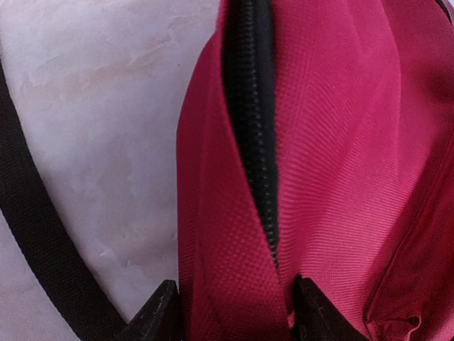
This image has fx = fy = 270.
Operator: Which direction, right or left, would you tug the black strap at (70, 287) to get it nearer the middle of the image?
Options: right | left
Robot: right
Operator: If this picture were projected onto a screen, which side would the red fabric at (375, 95) be on for the audience in front: left or right?
Options: right | left
Robot: right
